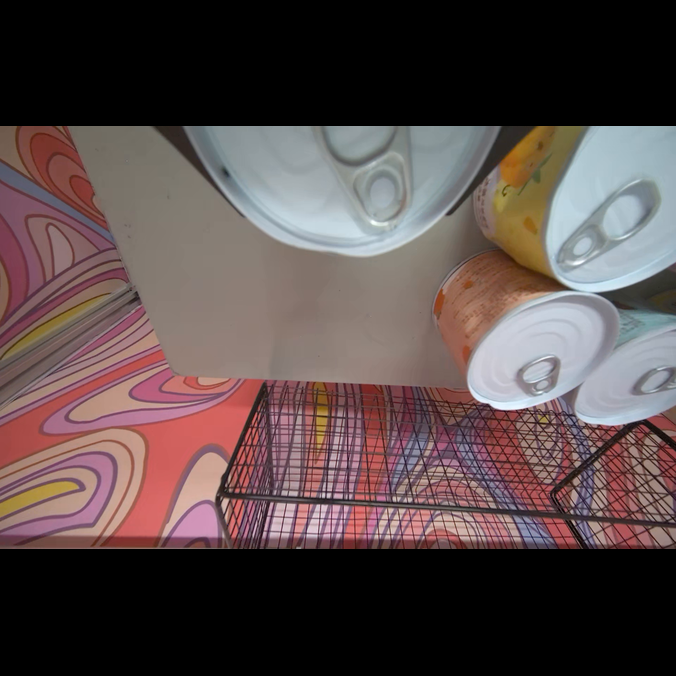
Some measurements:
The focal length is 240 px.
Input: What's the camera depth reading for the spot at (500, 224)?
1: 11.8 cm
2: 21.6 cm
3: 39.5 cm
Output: 1
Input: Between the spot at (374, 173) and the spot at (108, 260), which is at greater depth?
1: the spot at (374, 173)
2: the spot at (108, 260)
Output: 2
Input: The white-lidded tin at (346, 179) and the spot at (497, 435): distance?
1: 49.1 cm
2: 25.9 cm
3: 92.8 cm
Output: 1
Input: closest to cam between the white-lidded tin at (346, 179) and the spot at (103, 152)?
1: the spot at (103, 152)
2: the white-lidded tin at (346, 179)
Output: 2
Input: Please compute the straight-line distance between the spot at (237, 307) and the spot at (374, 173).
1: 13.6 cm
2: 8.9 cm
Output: 1
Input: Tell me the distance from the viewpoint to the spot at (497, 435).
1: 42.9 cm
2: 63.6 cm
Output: 1
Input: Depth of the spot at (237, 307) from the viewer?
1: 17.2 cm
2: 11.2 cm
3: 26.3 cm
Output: 1
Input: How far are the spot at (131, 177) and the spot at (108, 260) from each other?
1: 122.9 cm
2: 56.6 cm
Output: 2
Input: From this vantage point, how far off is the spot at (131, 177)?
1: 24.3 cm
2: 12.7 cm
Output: 2
